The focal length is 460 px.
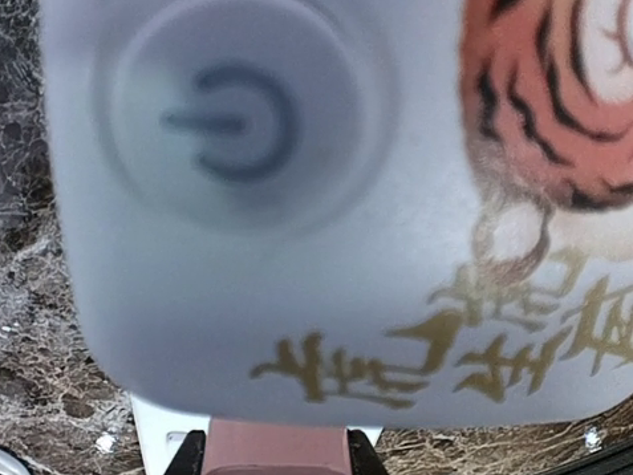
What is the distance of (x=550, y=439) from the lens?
0.197 metres

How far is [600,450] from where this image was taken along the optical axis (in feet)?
0.694

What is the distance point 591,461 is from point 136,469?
254 millimetres

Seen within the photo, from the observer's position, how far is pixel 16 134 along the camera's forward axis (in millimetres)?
107

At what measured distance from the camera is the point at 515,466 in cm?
20.7

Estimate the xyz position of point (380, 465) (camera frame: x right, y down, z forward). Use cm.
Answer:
(1.3, 4.3, 7.9)

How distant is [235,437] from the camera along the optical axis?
0.242 feet

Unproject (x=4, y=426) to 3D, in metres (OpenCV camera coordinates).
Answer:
(-0.156, 0.099, 0.180)

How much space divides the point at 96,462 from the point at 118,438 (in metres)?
0.033

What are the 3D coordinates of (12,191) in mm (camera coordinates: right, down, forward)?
(-92, -13, 116)

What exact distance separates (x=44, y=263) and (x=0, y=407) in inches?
4.19

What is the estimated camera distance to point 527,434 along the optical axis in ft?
0.626

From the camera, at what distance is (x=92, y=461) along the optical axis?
0.192 metres

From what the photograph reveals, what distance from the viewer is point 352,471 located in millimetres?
78

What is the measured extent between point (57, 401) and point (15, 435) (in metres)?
0.056

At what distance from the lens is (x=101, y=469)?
0.195 metres
